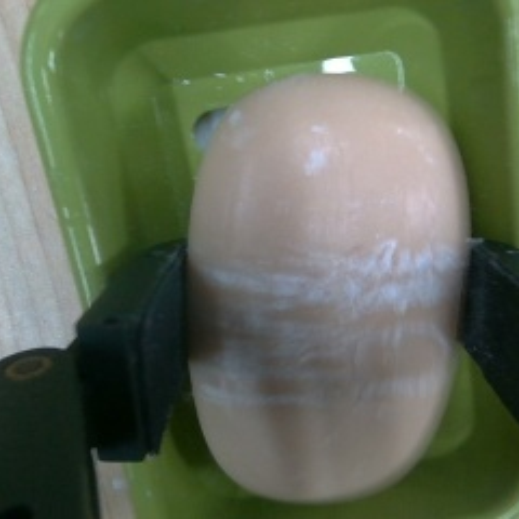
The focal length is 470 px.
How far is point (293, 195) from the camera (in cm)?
7.0
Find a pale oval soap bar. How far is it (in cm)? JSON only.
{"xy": [329, 230], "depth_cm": 7.0}
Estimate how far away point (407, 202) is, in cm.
7.2
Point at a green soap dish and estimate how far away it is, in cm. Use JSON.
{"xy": [139, 63], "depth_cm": 9.5}
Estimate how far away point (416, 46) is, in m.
0.103
